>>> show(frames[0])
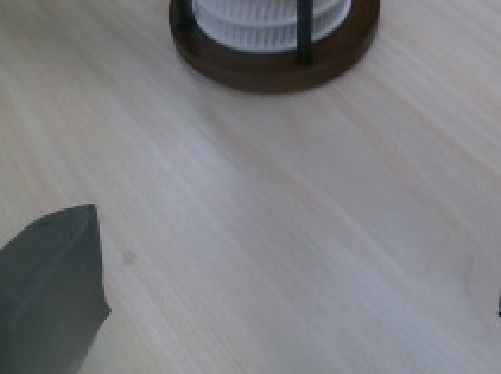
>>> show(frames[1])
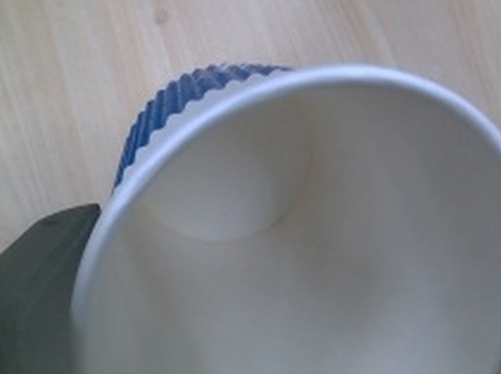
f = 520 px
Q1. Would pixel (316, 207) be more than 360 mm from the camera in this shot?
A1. No

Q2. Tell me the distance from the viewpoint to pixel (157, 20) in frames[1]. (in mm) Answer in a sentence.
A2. The camera's distance to pixel (157, 20) in frames[1] comes out to 203 mm.

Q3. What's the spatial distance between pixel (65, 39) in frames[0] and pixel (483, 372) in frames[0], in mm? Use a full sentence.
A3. As the crow flies, pixel (65, 39) in frames[0] to pixel (483, 372) in frames[0] is 252 mm.

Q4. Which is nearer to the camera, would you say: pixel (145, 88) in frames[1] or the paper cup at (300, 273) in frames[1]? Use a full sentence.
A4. Of pixel (145, 88) in frames[1] and the paper cup at (300, 273) in frames[1], the lower depth value goes to the paper cup at (300, 273) in frames[1].

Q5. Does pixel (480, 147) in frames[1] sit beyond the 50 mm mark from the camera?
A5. Yes

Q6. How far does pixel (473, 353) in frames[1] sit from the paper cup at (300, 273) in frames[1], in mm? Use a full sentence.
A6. The real-world distance between the paper cup at (300, 273) in frames[1] and pixel (473, 353) in frames[1] is approximately 62 mm.

